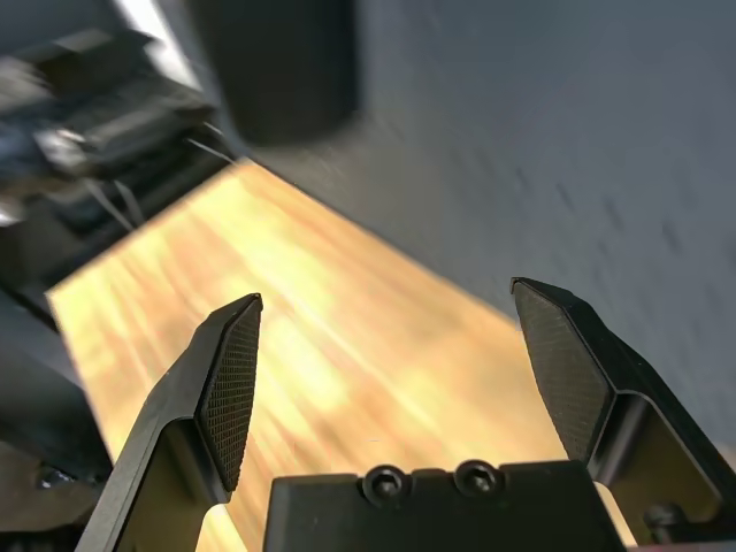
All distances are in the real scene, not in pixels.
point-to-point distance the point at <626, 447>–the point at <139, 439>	9 cm.
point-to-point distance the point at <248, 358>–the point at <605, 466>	8 cm.
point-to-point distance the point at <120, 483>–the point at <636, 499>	9 cm.
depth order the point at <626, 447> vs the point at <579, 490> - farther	The point at <626, 447>.
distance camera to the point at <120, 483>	7 cm.
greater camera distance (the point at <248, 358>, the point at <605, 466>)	The point at <248, 358>.
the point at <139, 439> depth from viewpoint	8 cm.
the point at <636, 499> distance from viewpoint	8 cm.
